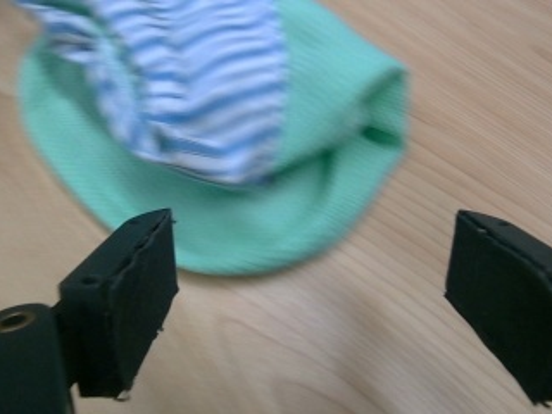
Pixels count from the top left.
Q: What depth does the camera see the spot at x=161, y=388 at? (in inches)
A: roughly 4.8 in
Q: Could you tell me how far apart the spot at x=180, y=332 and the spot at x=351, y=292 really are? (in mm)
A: roughly 63 mm
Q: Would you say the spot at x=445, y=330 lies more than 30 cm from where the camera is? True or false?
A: false
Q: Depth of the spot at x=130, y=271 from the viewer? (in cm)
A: roughly 6.9 cm
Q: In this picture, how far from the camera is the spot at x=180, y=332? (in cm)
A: roughly 12.9 cm
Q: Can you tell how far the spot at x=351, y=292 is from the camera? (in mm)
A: roughly 139 mm
